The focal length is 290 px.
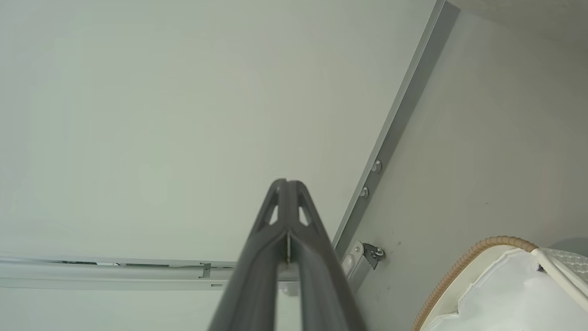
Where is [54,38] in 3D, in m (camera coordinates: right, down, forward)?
(-0.455, -0.242, 0.503)

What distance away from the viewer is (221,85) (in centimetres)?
61.9

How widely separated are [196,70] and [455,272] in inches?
23.14

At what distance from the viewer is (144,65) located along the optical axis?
0.567m

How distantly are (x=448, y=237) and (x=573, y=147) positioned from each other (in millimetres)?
275

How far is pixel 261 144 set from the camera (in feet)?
2.351

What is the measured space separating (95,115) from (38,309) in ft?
1.574

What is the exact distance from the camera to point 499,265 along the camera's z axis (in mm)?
394

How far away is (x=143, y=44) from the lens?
0.546 m

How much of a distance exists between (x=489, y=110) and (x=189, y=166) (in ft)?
2.176

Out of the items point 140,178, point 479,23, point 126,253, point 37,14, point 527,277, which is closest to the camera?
point 527,277

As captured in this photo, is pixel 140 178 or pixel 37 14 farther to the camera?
pixel 140 178

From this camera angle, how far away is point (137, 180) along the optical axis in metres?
0.702

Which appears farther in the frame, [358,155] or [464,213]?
[358,155]

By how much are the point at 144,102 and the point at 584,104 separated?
0.763 meters

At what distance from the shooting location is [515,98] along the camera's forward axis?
50.4 cm

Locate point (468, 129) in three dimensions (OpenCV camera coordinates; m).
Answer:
(0.352, -0.073, 0.594)

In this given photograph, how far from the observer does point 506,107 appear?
518 mm

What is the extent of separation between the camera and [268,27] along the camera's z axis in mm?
574

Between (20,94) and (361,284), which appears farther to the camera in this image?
(361,284)

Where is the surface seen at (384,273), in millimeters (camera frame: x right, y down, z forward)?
(251, 300, 807)

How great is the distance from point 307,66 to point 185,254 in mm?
669

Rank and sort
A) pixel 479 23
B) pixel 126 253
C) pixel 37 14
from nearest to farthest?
1. pixel 37 14
2. pixel 479 23
3. pixel 126 253
